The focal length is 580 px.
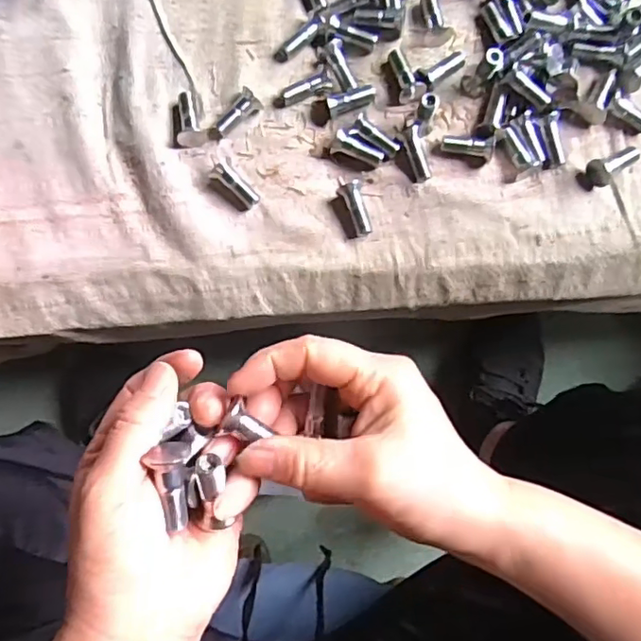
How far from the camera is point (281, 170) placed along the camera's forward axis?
1.322 ft

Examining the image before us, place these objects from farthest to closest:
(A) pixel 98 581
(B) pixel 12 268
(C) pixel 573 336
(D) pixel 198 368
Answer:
1. (C) pixel 573 336
2. (B) pixel 12 268
3. (D) pixel 198 368
4. (A) pixel 98 581

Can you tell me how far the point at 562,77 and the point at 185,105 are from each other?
0.844 ft

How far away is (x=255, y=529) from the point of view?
670 mm

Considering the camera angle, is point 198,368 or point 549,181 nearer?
point 198,368

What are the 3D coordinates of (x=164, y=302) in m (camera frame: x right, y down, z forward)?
(-0.106, -0.013, 0.398)

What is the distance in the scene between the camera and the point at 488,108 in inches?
15.88

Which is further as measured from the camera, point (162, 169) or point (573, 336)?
point (573, 336)

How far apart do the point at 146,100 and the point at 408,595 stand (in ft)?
1.261

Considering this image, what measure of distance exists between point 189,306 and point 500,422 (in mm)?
335

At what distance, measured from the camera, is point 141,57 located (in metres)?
0.409

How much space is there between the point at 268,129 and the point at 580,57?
0.224m

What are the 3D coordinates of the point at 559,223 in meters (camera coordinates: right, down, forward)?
(0.166, -0.067, 0.403)

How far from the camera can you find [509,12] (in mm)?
411

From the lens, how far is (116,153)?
0.406m

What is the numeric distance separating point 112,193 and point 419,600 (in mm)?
345

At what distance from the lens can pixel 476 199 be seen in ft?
1.303

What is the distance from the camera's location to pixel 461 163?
40.6 cm

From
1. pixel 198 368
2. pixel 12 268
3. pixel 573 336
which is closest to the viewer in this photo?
pixel 198 368

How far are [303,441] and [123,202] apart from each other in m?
0.243

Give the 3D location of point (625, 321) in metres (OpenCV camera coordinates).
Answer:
(0.345, 0.002, 0.657)

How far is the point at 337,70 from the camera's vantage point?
0.407 meters
